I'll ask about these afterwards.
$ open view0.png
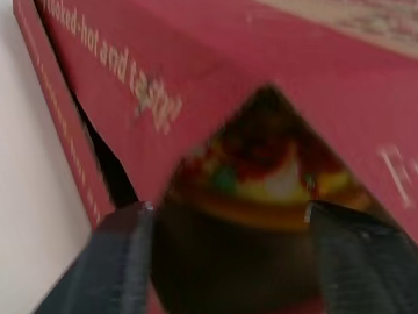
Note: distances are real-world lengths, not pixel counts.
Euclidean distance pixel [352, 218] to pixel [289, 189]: 4 inches
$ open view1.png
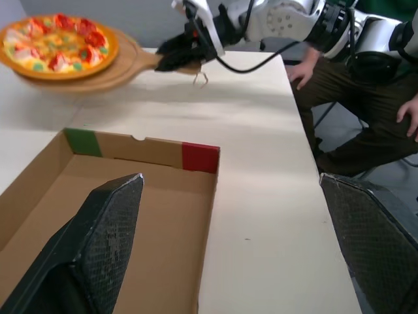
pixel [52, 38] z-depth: 15 inches
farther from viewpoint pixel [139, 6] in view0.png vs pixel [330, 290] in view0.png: Pixel [139, 6] in view0.png
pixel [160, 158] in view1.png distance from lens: 14 inches
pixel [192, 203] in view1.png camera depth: 12 inches
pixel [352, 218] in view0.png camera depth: 4 inches
